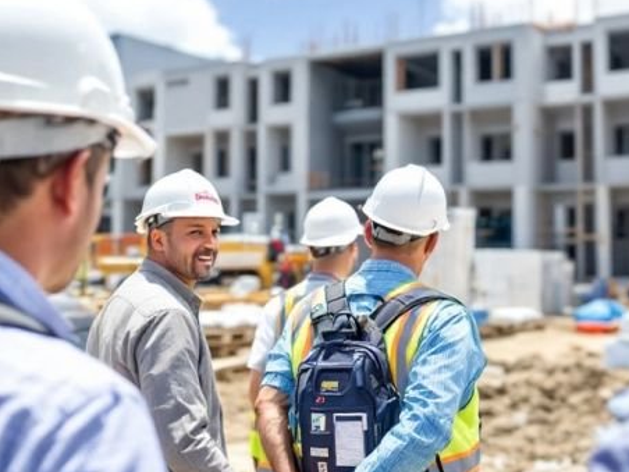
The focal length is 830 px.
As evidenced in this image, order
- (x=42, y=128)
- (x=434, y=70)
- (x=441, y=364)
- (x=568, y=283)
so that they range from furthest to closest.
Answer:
(x=434, y=70), (x=568, y=283), (x=441, y=364), (x=42, y=128)

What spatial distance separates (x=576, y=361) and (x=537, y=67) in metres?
17.5

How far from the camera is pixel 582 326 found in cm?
1786

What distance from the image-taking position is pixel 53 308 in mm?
1283

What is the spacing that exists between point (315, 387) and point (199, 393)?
17.0 inches

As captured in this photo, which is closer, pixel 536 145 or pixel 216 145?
pixel 536 145

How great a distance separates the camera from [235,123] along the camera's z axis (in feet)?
117

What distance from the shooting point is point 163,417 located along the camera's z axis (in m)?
2.90

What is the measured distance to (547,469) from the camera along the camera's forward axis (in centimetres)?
773

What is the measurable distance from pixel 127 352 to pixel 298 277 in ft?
66.3

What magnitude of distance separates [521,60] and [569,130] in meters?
3.33

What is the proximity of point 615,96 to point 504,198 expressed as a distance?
229 inches

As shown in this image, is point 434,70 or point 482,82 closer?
point 482,82

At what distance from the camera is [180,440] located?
9.40 feet

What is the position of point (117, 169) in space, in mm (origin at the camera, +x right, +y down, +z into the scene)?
(-9217, -3184, 39833)

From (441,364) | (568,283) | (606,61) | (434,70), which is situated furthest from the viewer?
(434,70)

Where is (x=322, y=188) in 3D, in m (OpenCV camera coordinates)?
(0.35, -1.94, 33.86)

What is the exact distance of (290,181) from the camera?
3407 cm

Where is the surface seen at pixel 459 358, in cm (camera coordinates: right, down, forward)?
(48, 40, 271)

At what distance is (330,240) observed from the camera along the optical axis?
510 centimetres

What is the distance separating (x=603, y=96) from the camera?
1060 inches

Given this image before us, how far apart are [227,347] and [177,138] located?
25.8 metres

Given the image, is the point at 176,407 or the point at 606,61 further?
the point at 606,61
